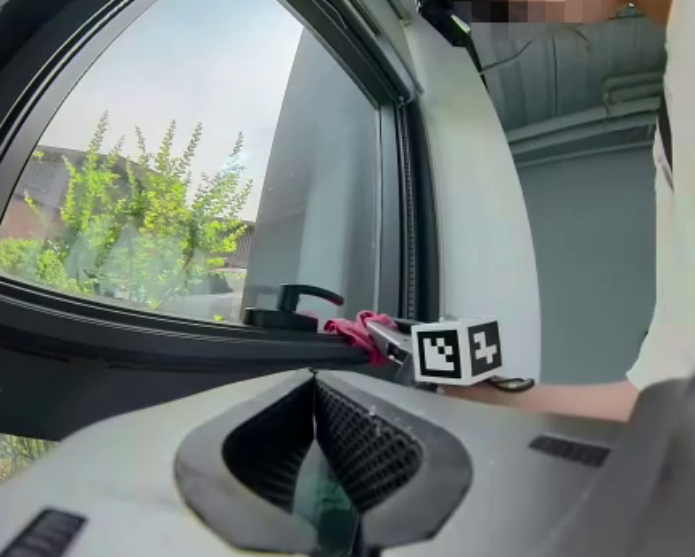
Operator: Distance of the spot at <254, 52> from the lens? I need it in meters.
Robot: Maybe 0.325 m.
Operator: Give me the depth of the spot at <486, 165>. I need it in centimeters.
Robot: Roughly 56.9 cm from the viewpoint.
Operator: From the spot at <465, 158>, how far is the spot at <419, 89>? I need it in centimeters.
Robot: approx 32.7 cm
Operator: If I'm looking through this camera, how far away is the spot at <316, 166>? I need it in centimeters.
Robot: Around 49.4 cm.
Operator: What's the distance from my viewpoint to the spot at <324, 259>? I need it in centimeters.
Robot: 53.5 cm or so.
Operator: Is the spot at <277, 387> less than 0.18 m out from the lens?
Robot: Yes.
